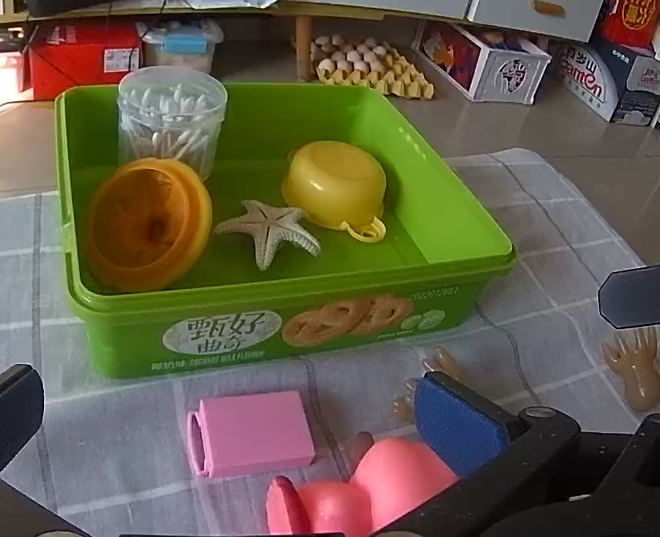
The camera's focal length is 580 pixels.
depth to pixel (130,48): 102cm
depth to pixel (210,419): 26cm
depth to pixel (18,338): 28cm
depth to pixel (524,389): 35cm
